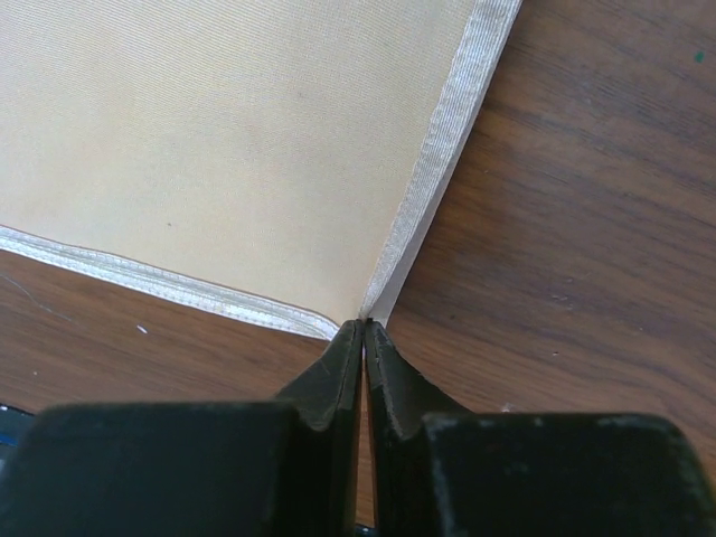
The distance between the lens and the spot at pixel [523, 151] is 109 millimetres.
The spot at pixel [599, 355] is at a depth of 156 millimetres.
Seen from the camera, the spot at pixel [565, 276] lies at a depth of 134 millimetres.
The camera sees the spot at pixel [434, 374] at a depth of 180 millimetres.
